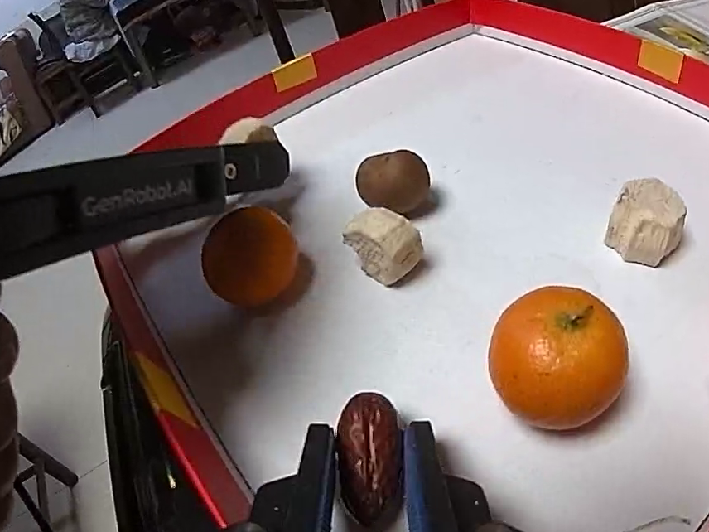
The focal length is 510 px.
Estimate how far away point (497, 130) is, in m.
0.206
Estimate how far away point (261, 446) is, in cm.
13.6
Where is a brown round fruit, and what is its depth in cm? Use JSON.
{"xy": [392, 177], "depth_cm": 16.5}
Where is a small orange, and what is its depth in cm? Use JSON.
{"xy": [251, 256], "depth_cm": 15.4}
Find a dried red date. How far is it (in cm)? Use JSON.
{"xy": [368, 467], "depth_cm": 11.4}
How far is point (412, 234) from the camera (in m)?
0.149
